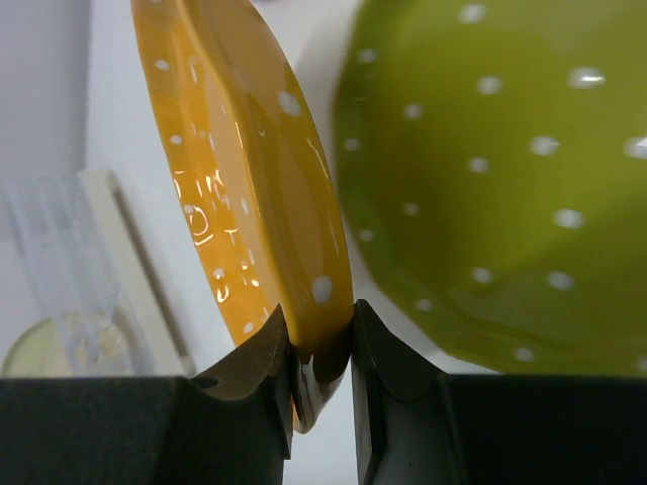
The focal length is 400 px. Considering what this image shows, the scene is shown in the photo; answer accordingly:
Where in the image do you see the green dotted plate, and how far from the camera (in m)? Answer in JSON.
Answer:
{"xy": [505, 182], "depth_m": 0.165}

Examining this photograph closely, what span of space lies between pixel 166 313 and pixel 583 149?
0.584 m

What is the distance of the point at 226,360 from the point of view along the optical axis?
0.287ft

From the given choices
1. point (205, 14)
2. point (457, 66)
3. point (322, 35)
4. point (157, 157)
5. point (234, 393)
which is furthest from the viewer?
point (157, 157)

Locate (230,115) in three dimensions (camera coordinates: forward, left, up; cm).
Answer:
(9.6, 2.4, 3.1)

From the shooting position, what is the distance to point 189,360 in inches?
22.77

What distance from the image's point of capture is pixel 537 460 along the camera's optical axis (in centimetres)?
3.0

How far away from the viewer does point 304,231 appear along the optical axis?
0.347 feet

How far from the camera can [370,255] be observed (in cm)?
22.2

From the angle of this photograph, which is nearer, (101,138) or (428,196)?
(428,196)

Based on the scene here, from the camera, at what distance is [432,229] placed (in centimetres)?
19.8

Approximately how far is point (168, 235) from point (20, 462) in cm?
52.7

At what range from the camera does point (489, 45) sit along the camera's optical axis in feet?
0.516

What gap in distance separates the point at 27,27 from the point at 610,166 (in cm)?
69.5

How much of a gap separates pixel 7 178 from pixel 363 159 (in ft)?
2.644

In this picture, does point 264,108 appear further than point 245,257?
No

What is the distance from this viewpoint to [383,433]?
0.071m

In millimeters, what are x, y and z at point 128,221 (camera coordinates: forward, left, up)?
(651, 329, 39)
